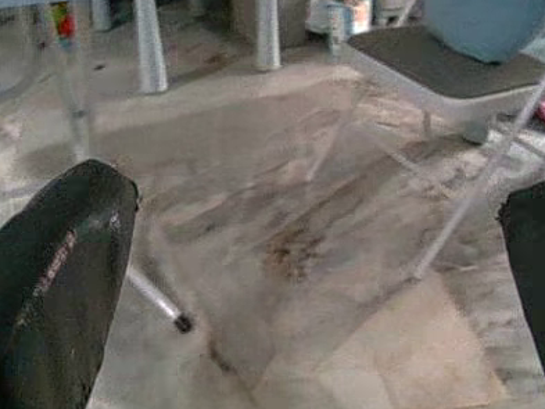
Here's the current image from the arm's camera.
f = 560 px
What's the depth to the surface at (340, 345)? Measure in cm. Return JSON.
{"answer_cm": 106.3}
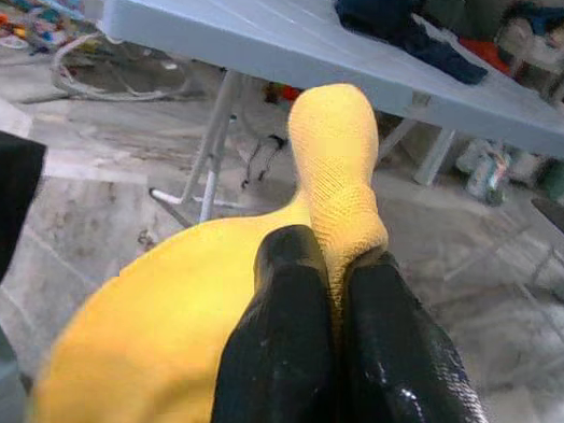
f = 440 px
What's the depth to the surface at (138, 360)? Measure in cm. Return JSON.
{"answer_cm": 9.9}
